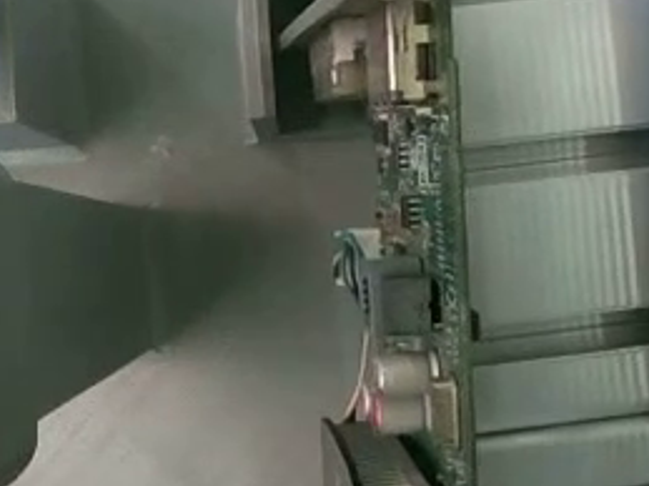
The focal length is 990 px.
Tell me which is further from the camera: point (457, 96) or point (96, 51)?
point (96, 51)

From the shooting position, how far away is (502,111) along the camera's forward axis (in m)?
0.217

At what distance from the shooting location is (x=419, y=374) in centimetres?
13.7

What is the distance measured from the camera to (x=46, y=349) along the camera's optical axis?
0.322 feet

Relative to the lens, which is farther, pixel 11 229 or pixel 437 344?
pixel 437 344

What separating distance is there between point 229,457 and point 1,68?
93mm

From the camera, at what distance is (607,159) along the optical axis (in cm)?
21.7

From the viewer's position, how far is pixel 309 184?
0.213 metres

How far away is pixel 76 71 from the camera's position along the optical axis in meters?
0.208

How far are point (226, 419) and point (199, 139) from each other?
0.061 meters

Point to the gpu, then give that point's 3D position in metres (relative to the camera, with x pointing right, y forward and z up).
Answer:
[409,417], at (0.012, 0.140, -0.025)

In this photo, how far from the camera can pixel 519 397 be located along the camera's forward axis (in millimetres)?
218

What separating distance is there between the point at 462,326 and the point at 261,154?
0.094 meters

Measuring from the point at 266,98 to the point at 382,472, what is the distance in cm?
6.8

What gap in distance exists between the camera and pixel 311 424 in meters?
0.213

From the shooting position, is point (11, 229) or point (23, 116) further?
point (23, 116)

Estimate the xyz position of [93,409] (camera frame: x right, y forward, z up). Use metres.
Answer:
(-0.049, 0.212, -0.036)

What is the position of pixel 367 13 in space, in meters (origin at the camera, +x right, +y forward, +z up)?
(0.006, 0.135, 0.031)
